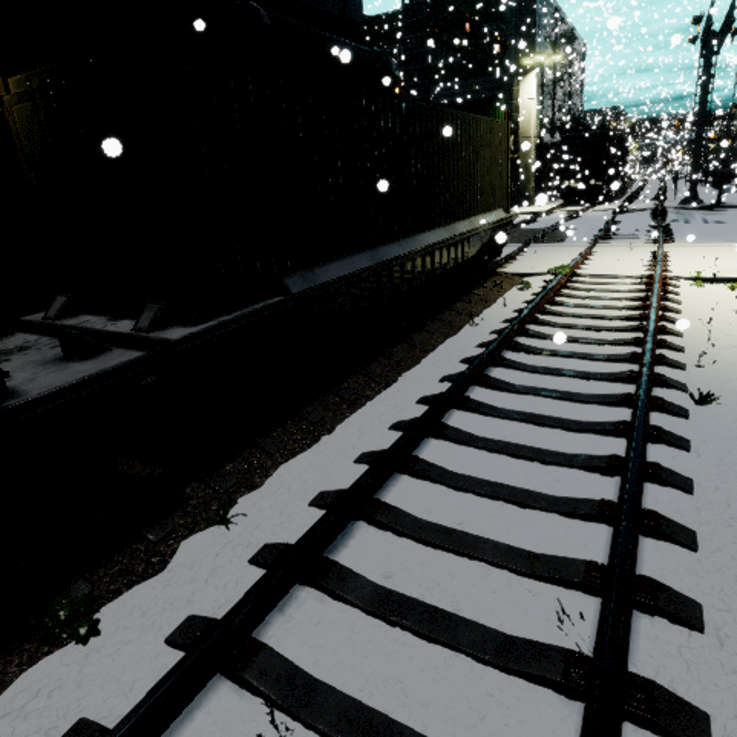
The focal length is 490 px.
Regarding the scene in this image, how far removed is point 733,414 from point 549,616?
4.02 meters

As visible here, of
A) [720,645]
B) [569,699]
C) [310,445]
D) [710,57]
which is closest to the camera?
[569,699]

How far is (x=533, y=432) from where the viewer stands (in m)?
5.50

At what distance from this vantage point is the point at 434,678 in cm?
298

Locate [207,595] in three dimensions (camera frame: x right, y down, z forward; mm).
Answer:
(-1178, 1655, 3753)

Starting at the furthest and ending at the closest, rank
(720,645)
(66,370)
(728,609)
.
(66,370) → (728,609) → (720,645)

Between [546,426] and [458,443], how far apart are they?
3.52ft

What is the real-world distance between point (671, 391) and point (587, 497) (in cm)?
272

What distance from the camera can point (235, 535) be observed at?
4432mm

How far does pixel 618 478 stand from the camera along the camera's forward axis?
454 cm

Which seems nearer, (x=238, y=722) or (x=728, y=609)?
(x=238, y=722)

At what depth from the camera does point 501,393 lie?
6529 mm

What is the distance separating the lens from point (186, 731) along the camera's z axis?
281 cm

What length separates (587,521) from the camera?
13.3ft

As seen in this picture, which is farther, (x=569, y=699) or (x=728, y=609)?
(x=728, y=609)

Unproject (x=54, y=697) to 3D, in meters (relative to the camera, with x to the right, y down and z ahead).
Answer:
(-1.90, 1.98, 3.16)

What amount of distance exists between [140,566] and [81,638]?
0.73 m

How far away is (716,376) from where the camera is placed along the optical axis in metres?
6.59

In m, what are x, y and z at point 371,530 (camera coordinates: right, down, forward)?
(0.03, 1.34, 4.18)

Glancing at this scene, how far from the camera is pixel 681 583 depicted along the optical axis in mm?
3410

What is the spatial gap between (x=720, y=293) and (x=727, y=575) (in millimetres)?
9322

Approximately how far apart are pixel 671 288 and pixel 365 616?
421 inches
